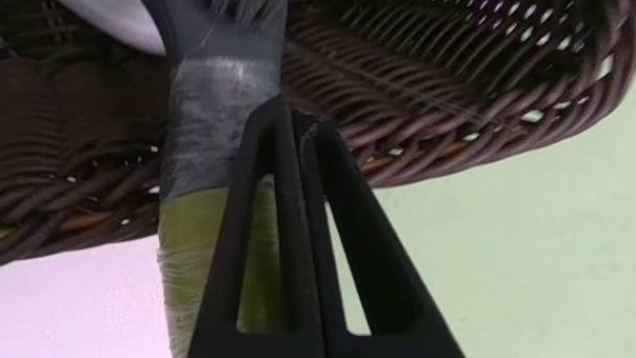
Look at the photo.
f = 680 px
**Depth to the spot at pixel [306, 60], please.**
Around 20.7 centimeters

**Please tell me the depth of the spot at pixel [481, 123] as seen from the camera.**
Around 16.9 centimeters

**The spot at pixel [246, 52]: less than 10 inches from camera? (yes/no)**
Yes

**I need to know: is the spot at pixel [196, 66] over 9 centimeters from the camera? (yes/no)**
Yes

